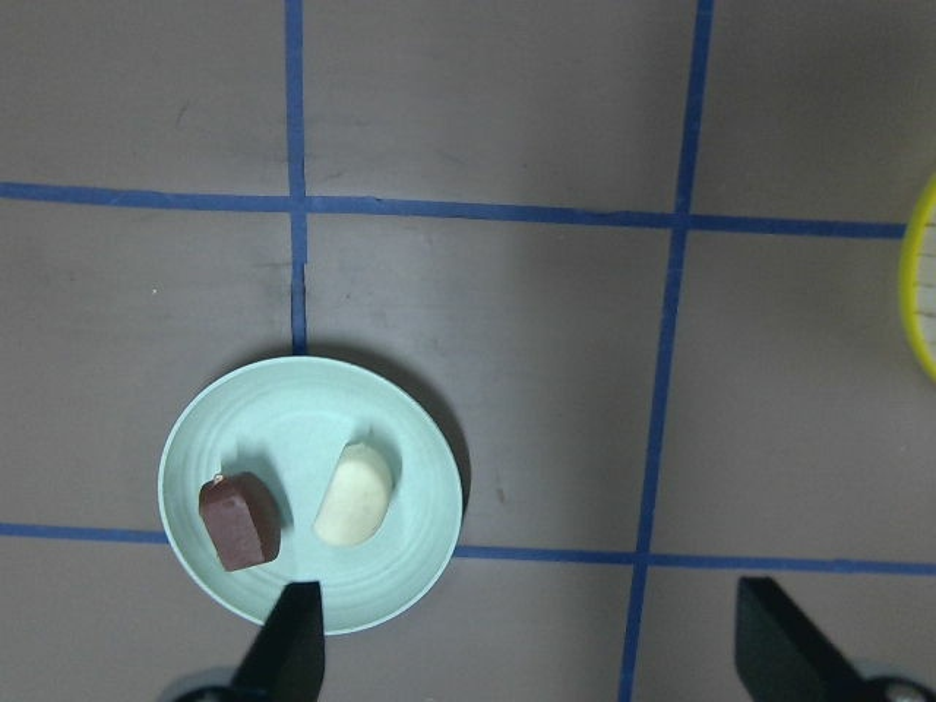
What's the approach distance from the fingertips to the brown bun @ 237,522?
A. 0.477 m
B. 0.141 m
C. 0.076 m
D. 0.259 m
D.
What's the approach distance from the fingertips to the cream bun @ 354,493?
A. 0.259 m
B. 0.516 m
A.
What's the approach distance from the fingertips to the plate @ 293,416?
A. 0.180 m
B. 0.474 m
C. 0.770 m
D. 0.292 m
D.
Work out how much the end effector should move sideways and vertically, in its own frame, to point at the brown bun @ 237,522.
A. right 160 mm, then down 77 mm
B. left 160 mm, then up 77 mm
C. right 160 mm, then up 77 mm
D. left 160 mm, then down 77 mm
D.
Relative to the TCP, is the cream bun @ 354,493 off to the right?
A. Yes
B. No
B.
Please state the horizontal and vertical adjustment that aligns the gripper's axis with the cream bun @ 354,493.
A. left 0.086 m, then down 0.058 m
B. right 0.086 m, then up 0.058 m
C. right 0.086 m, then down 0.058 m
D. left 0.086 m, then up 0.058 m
A.
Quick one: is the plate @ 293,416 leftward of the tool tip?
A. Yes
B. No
A.
